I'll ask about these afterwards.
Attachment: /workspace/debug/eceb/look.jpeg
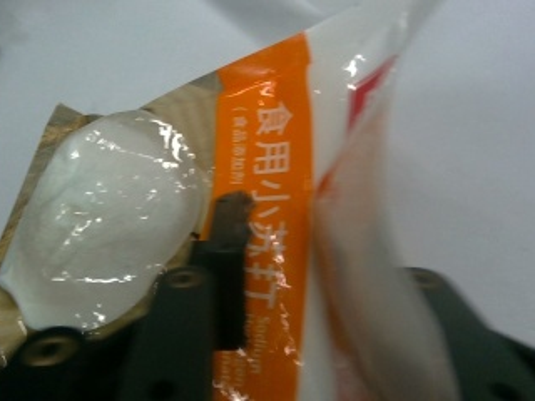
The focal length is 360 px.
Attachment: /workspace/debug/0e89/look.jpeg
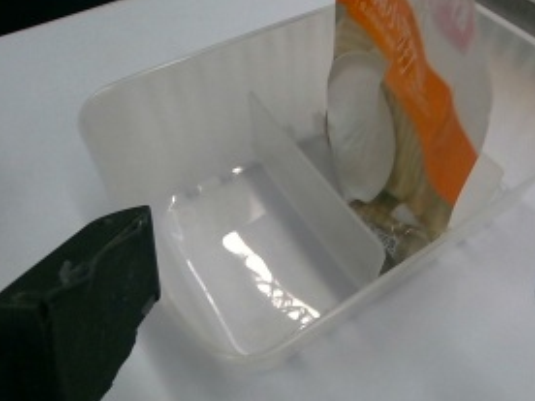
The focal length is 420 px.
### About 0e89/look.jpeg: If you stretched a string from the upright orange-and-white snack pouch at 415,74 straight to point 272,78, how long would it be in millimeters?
113mm.

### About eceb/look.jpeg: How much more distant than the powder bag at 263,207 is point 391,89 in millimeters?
71mm.

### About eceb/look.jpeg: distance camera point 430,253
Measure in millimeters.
138mm.

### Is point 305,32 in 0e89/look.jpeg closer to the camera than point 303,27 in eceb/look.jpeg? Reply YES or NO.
NO.

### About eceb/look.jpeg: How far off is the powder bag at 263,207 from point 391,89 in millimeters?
104mm.

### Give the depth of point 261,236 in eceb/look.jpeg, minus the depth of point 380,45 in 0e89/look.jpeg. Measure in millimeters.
-117mm.

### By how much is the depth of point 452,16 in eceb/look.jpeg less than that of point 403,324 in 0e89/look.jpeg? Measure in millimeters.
47mm.

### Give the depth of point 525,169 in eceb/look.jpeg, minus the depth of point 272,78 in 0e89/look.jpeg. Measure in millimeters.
-114mm.

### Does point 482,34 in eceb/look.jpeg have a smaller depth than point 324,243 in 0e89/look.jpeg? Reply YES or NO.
YES.

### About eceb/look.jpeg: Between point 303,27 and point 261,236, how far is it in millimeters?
146mm.

